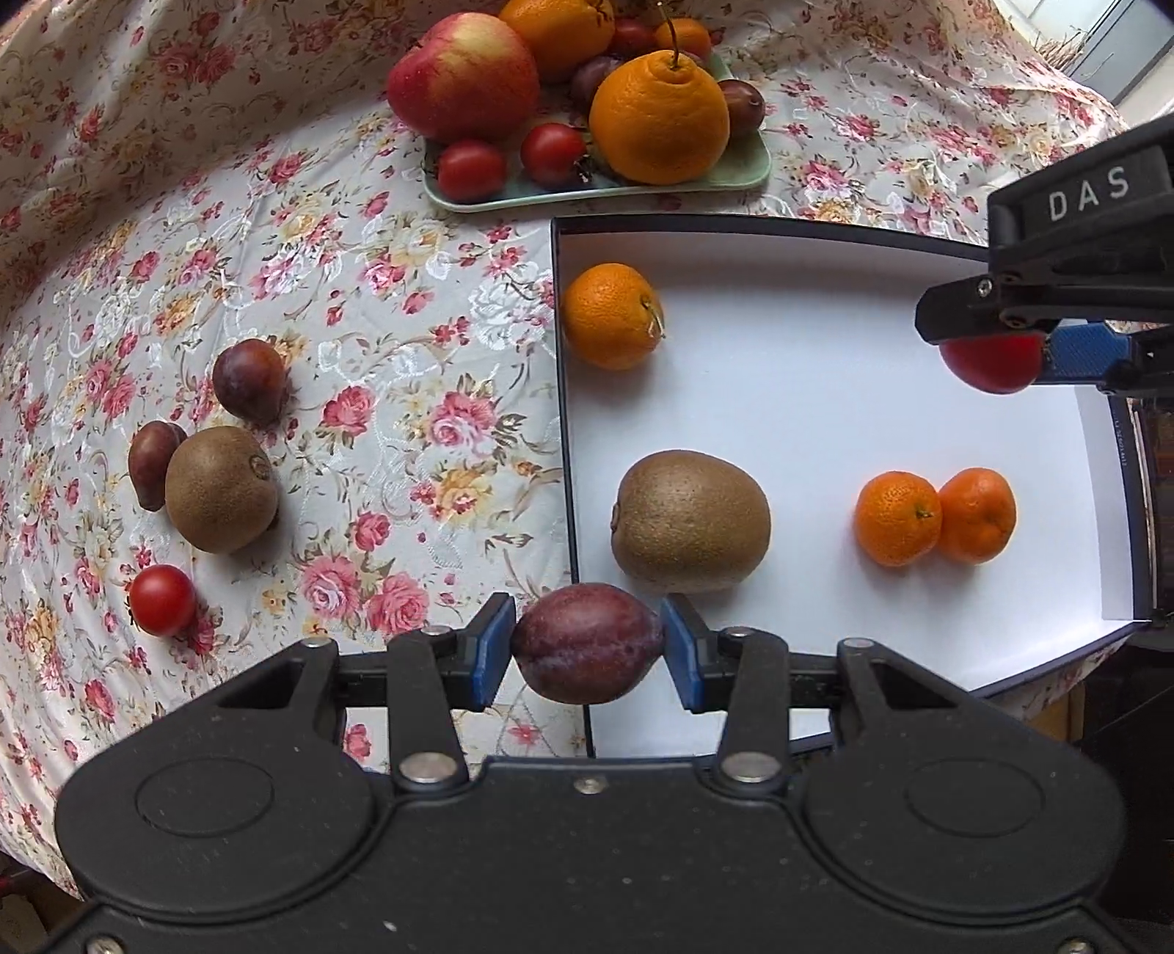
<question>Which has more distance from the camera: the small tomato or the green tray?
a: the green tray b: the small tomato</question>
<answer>a</answer>
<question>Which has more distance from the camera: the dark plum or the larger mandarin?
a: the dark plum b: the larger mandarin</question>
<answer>b</answer>
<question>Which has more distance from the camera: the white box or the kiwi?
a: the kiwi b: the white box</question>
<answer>b</answer>
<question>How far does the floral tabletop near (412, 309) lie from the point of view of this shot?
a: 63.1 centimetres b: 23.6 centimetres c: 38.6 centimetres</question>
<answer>b</answer>
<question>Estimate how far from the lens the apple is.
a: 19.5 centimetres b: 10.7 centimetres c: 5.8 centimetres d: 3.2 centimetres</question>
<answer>a</answer>
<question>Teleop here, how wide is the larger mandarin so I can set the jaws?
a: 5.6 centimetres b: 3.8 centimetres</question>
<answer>b</answer>
